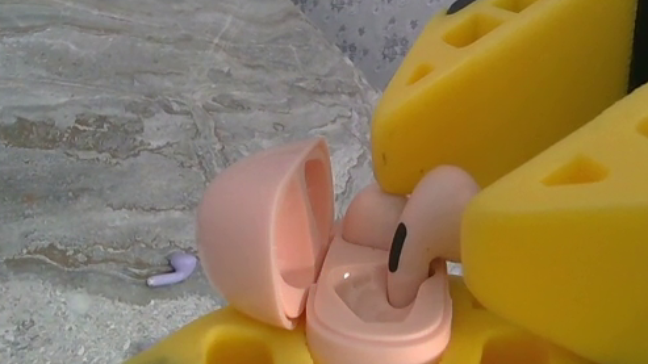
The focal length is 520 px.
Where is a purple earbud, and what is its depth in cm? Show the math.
Location: (178, 267)
Endpoints: (158, 286), (191, 255)
Size in pixels = sqrt((191 - 158)**2 + (286 - 255)**2) = 45 px
Real size ~ 2.7 cm
Depth = focal length * real size / size in pixels = 520 * 2.7 / 45 = 31.2 cm
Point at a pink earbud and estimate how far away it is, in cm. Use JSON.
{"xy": [421, 225], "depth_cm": 7.8}
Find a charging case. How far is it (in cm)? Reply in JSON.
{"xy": [368, 330], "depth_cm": 6.4}
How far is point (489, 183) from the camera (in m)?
0.100
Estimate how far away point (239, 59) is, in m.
0.555
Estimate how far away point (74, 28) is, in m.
0.435
